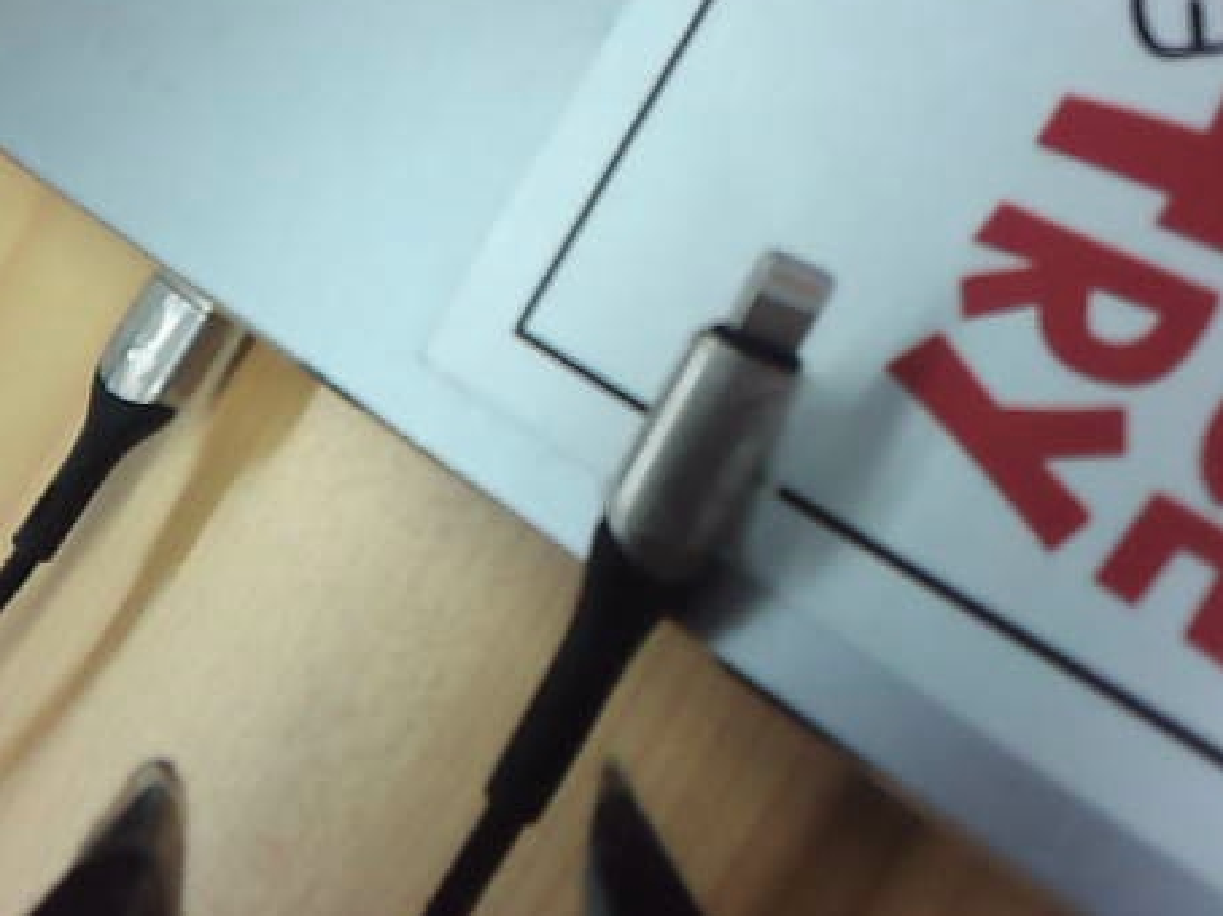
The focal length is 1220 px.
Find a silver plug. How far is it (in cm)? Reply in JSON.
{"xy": [696, 470], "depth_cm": 9.2}
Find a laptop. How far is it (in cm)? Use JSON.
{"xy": [451, 17], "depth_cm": 13.4}
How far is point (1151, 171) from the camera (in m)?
0.091
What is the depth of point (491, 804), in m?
0.105
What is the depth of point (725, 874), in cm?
11.4
